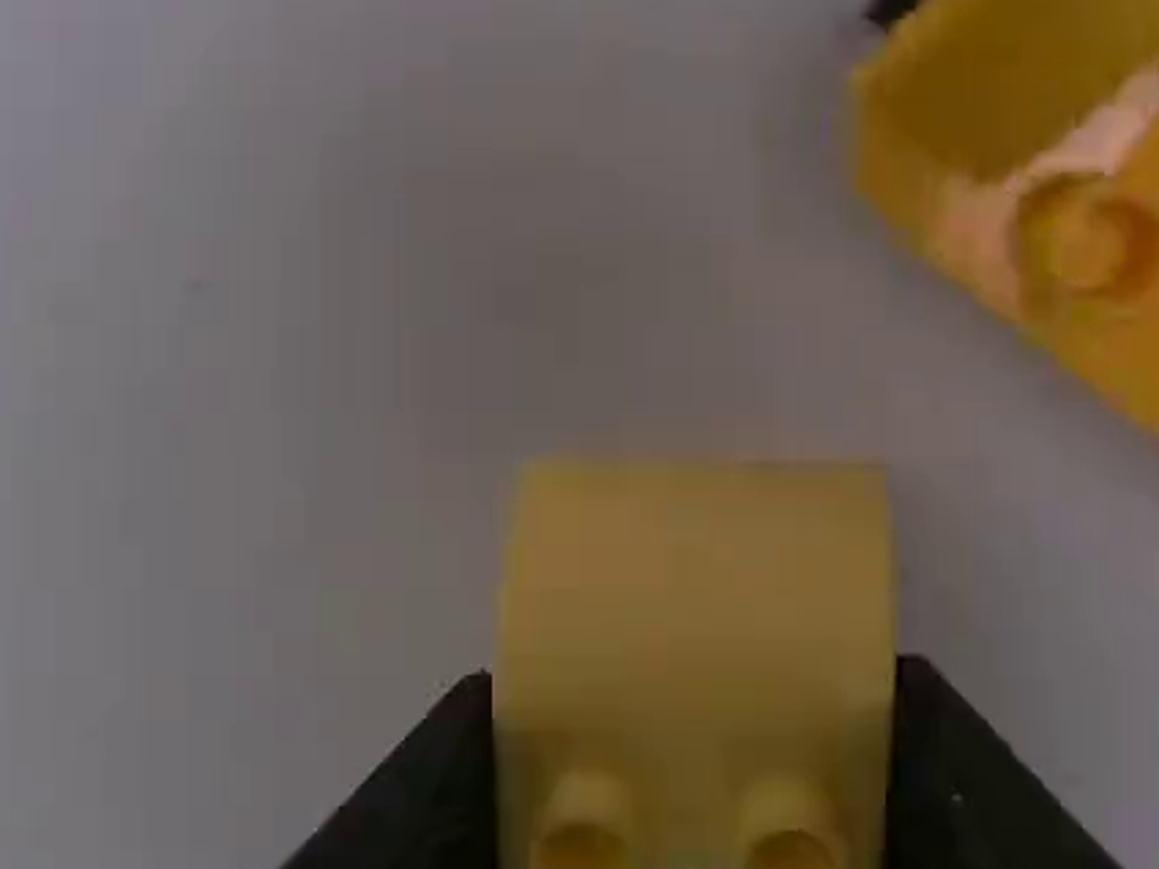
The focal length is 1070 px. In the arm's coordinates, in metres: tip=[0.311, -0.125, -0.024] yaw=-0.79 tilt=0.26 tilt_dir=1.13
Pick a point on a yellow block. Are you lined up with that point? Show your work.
Yellow block: pixel (695, 613)
Where the gripper would land: (695, 722)
Offset right in the picture ≈ 0.001 m
Offset up in the picture ≈ 0.017 m
Picture right, in the arm's axes = (cos(yaw), sin(yaw)) = (cos(-0.79), sin(-0.79)) = (0.704, -0.710)
Picture up, in the arm's axes = (-sin(yaw), cos(yaw)) = (0.710, 0.704)
Move = offset right × picture right + offset up × picture up = 0.001 × (0.704, -0.710) + 0.017 × (0.710, 0.704) = (0.013, 0.011) m
New position = tip + move = (0.311, -0.125) + (0.013, 0.011) = (0.324, -0.114) m
Distance to move = √(0.013² + 0.011²) = 0.017 m
Lined up (within 0.02 m)? 0.017 < 0.02, so yes
